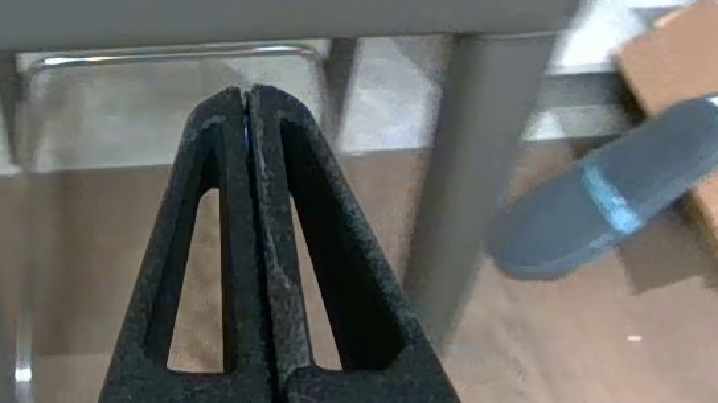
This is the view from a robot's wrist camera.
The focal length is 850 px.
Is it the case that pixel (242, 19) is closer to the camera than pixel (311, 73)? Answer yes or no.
yes
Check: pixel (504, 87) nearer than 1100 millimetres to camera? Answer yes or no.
yes
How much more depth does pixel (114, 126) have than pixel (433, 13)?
658 millimetres
